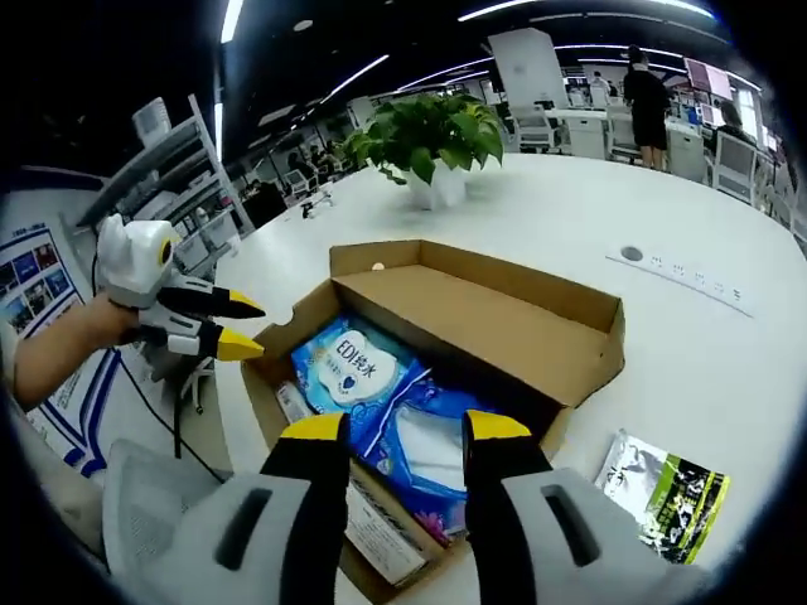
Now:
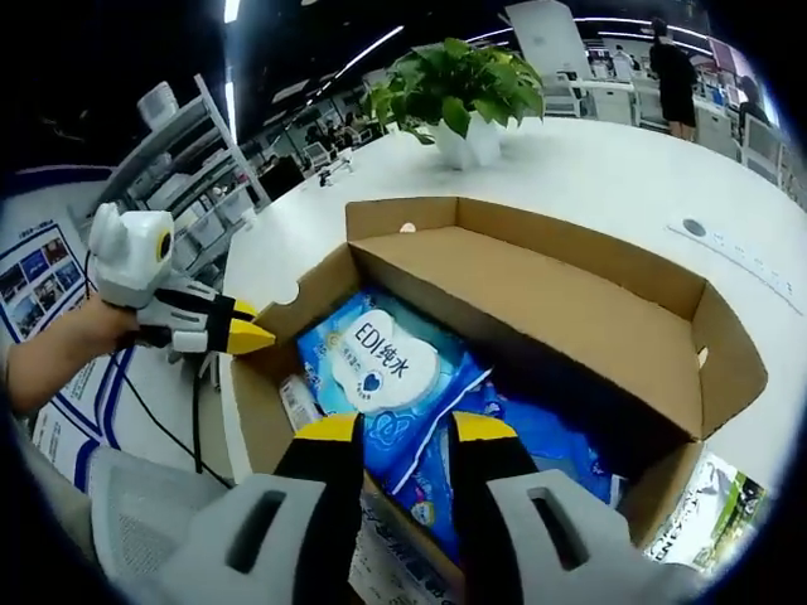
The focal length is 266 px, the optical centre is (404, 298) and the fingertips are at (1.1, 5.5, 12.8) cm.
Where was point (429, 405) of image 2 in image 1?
[389, 395]
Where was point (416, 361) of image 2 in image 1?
[381, 365]
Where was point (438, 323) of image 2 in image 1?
[397, 339]
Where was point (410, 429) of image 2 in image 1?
[376, 412]
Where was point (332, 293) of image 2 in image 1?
[318, 318]
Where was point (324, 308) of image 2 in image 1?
[312, 329]
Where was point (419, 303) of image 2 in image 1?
[384, 325]
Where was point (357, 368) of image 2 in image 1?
[338, 373]
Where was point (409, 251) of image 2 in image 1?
[378, 287]
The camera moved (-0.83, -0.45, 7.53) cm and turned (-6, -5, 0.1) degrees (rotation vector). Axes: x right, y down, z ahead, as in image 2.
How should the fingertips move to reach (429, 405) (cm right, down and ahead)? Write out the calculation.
Same point in image 1: (389, 395)
Lens distortion: small
Without the rotation = (389, 395) rotated by (6, 5, -0.1) degrees = (412, 364)
Disparity in y = 364 − 405 = -41 px
Pixels from centre = 364 − 298 = 66 px
Depth = (focal length × move down − pixels from centre × move ahead) ÷ disparity = (266 × (-0.45) − 66 × 7.53) ÷ (-41) = (-119.7 − 496.98) ÷ (-41) = -616.68 ÷ (-41) = 15.0 cm
Right of the camera ≈ 1.5 cm
Down from the camera ≈ 6.4 cm
From the fingertips = (right, down, depth) − fingertips = (1.5, 6.4, 15.0) − (1.1, 5.5, 12.8) = (0.4, 0.9, 2.2) cm
Between the fingers? no
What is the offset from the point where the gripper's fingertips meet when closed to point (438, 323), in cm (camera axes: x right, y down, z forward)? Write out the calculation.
Same point in image 1: (397, 339)
Lens distortion: small
Without the rotation = (397, 339) rotated by (6, 5, -0.1) degrees = (420, 311)
Disparity in x = 420 − 438 = -18 px
Pixels from centre = 420 − 404 = 16 px
Depth = (focal length × move right − pixels from centre × move ahead) ÷ disparity = (266 × (-0.83) − 16 × 7.53) ÷ (-18) = (-220.78 − 120.48) ÷ (-18) = -341.26 ÷ (-18) = 19.0 cm
Right of the camera = (x − centre x) × depth ÷ focal length = (438 − 404) × 19.0 ÷ 266 = 2.4 cm
Down from the camera = (y − centre y) × depth ÷ focal length = (323 − 298) × 19.0 ÷ 266 = 1.8 cm
From the fingertips = (right, down, depth) − fingertips = (2.4, 1.8, 19.0) − (1.1, 5.5, 12.8) = (1.3, -3.7, 6.2) cm
Between the fingers? no
